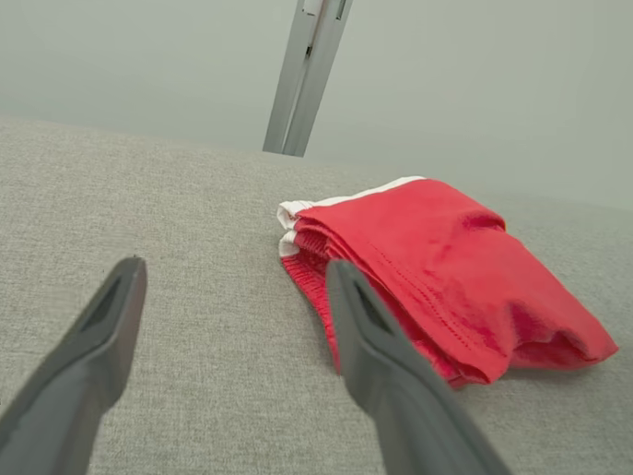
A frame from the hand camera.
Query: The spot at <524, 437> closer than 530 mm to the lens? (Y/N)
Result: Y.
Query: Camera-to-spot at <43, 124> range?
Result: 388 mm.
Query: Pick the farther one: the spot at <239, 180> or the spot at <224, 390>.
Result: The spot at <239, 180>.
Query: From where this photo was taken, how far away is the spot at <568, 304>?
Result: 274 mm.
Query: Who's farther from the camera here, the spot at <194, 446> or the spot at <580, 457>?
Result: The spot at <580, 457>.
